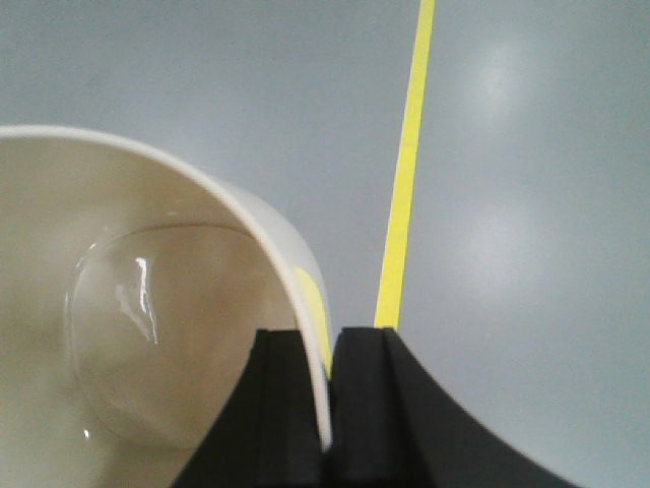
[request] Estimate the depth separation of the spot at pixel (356, 137) relative to the spot at pixel (25, 323). Report lengths in cm. Roughly is fine. Number only.
[reply] 137
[request] What distance is there between the spot at pixel (236, 212) and the spot at pixel (481, 156), in cm? Roughly is fine. Number only.
[reply] 147
[request] Compute the depth of the spot at pixel (481, 156) in camera coordinates. Report lengths in cm. Roughly is fine. Number only.
[reply] 148
[request] Which one is more in the foreground, the spot at pixel (348, 239) or the spot at pixel (236, 212)?
[reply] spot at pixel (236, 212)
[request] The spot at pixel (56, 467) — depth, in cm? Roughly is fine. Number only.
[reply] 18
[request] Estimate depth: the spot at pixel (411, 469). Report lengths in cm. Roughly is fine. Number only.
[reply] 8
[request] For the log: distance between the spot at pixel (56, 467) and the spot at pixel (25, 323), in cm? Roughly is fine. Number only.
[reply] 5
